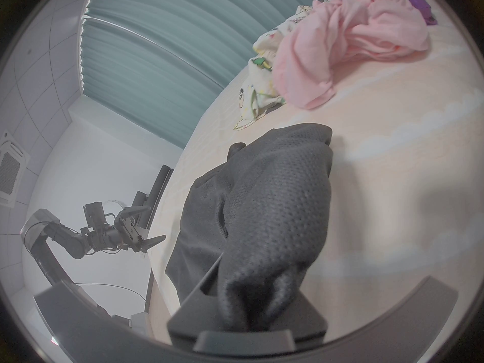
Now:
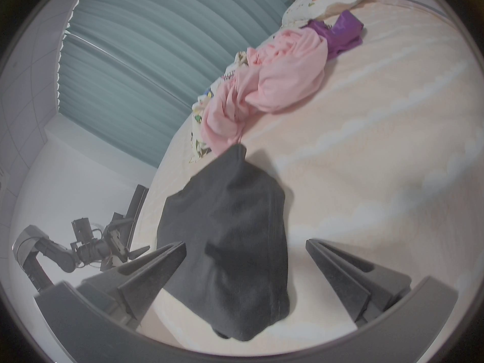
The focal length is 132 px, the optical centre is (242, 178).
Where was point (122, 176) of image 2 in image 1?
[148, 156]
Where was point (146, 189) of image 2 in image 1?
[171, 170]
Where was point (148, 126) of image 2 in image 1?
[176, 106]
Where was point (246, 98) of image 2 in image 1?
[355, 29]
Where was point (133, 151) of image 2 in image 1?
[161, 132]
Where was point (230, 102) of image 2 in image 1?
[335, 26]
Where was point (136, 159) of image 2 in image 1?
[163, 139]
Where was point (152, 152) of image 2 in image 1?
[179, 133]
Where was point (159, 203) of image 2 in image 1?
[185, 183]
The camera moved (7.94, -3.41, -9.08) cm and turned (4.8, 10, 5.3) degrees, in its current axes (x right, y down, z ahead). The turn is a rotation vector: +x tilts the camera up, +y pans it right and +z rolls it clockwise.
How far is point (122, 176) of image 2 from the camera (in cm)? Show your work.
Same point in image 1: (148, 156)
Lens distortion: too large to triangulate
Depth ≈ 187.3 cm
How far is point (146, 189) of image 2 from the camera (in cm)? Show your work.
Same point in image 1: (171, 170)
Lens distortion: too large to triangulate
Depth ≈ 214.2 cm
